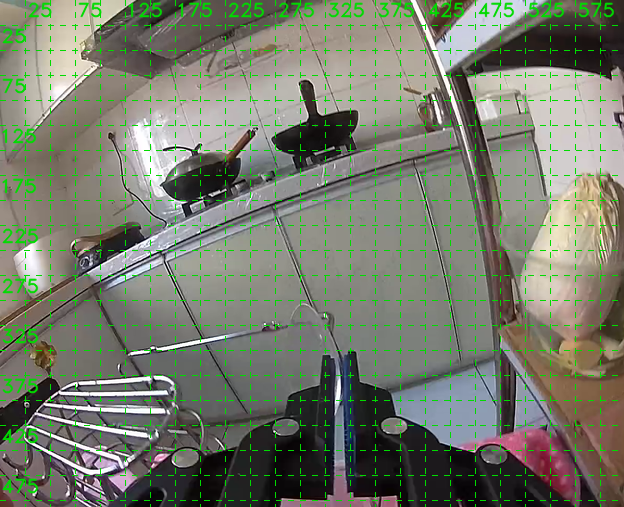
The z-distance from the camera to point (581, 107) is 46.5 cm.
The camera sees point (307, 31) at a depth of 118.6 cm.
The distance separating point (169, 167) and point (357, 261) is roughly 107.0 cm.
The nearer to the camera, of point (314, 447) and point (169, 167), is point (314, 447).
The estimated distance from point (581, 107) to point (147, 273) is 127.7 cm.
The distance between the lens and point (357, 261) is 88.3 cm.
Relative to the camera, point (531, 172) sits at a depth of 74.7 cm.
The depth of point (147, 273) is 96.2 cm.
